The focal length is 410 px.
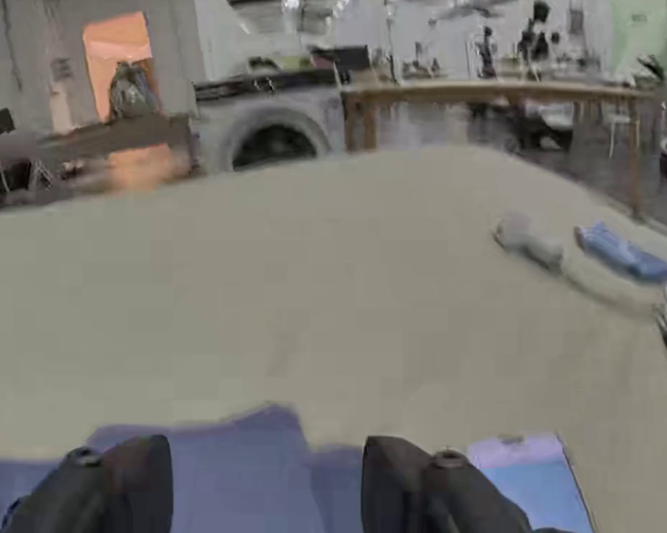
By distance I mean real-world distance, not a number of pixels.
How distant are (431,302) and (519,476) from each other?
22.7 centimetres

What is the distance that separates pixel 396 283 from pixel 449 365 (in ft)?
0.497

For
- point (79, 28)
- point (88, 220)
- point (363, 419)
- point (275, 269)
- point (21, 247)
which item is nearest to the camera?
point (363, 419)

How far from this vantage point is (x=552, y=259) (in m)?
0.473

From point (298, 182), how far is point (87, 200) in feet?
2.137

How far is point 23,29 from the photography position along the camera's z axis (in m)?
4.219

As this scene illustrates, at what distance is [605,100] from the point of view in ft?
5.350

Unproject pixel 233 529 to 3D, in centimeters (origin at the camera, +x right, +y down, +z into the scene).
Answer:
(-5.4, 16.0, 20.7)

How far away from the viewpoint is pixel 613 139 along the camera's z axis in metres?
3.286

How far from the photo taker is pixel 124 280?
1.761 ft

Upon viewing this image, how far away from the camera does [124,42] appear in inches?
208.84

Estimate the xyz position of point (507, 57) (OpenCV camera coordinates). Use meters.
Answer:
(2.921, -3.305, 5.727)

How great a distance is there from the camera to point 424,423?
286 millimetres

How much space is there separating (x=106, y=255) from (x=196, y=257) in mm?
186

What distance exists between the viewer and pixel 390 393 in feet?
1.043

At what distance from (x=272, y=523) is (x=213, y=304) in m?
0.294

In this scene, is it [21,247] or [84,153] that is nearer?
[21,247]

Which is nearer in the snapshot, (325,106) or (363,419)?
(363,419)

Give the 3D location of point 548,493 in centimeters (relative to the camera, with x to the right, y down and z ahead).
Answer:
(14.3, 14.1, 21.4)

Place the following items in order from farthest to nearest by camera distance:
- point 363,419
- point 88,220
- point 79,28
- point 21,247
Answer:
1. point 79,28
2. point 88,220
3. point 21,247
4. point 363,419

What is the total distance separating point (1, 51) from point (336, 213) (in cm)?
694.6

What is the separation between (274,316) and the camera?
432 millimetres
